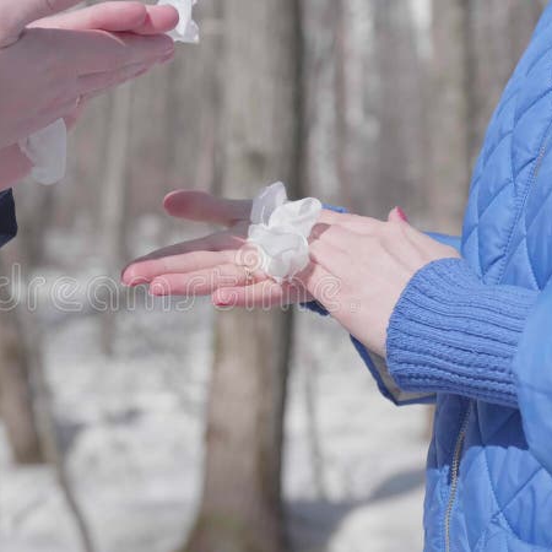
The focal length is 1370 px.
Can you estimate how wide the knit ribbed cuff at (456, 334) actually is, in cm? 6.7
